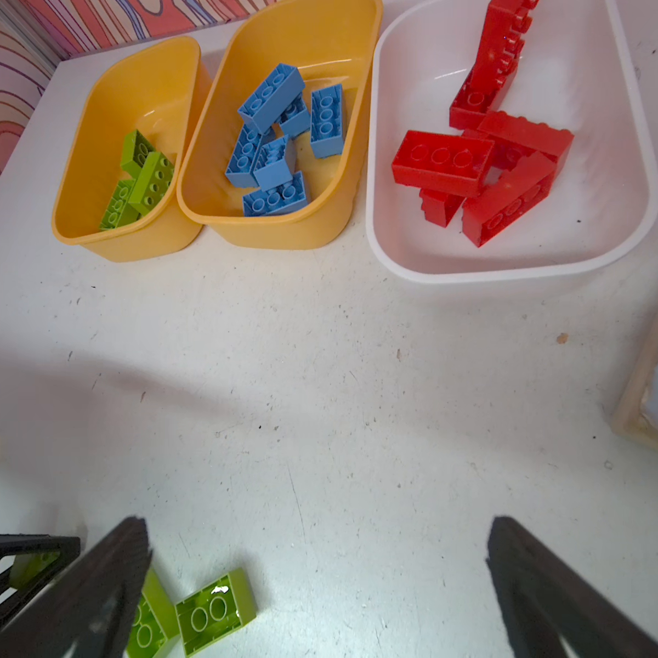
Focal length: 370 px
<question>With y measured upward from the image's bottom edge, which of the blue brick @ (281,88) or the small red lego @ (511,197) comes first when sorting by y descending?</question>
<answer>the blue brick</answer>
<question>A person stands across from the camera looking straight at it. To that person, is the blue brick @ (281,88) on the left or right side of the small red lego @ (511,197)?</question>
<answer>right</answer>
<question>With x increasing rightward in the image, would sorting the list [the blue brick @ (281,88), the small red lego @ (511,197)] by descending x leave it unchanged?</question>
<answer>no</answer>
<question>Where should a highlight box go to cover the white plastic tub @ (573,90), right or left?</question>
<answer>right</answer>
